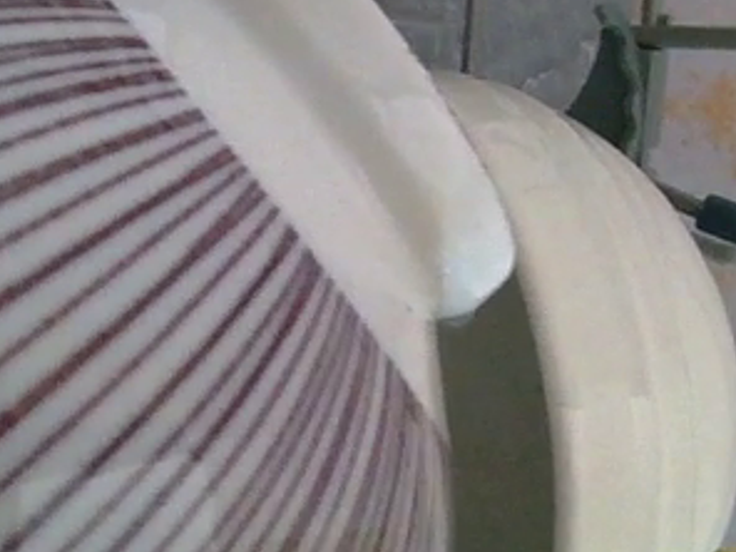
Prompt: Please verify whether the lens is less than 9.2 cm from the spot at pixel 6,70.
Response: yes

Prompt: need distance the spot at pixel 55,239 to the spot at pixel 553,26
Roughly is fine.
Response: about 31 cm

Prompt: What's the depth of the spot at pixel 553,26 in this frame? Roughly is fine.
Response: about 35 cm

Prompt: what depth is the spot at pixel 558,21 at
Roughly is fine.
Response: about 35 cm

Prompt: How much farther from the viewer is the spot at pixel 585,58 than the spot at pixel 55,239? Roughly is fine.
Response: about 31 cm

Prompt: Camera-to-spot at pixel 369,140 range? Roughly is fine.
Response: about 8 cm

